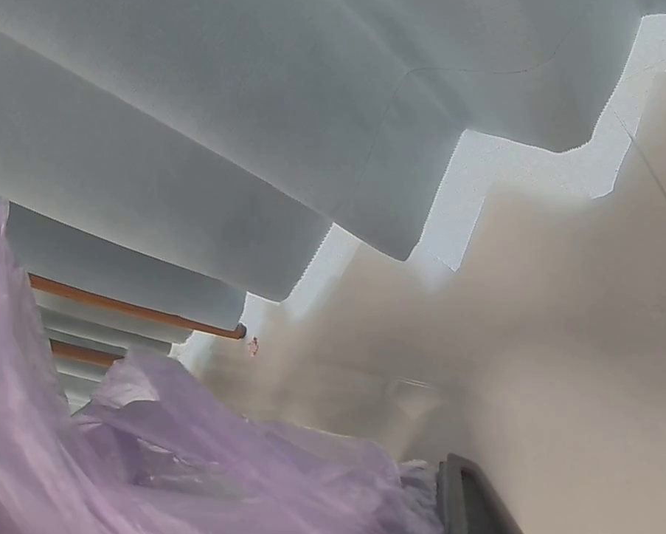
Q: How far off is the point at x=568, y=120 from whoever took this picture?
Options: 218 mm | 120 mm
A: 218 mm
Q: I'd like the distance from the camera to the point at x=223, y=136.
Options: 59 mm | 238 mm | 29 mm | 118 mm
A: 238 mm
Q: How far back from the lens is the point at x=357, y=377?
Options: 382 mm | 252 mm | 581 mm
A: 382 mm
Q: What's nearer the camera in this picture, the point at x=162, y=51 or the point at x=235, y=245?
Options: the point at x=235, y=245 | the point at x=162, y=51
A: the point at x=162, y=51
